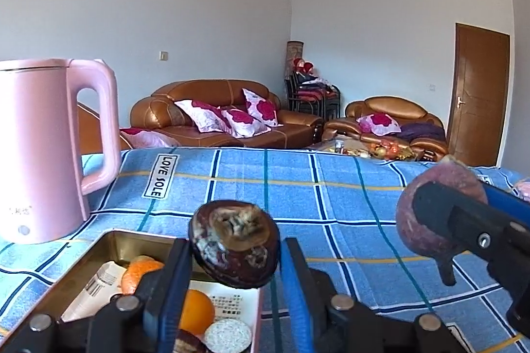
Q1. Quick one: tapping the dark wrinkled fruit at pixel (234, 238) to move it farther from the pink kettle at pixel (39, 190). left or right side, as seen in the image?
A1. Left

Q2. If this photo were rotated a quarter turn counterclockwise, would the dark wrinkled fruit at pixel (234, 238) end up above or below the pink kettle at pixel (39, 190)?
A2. Above

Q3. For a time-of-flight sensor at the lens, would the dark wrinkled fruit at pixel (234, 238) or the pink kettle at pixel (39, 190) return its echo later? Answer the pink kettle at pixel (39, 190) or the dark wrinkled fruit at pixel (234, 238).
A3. The pink kettle

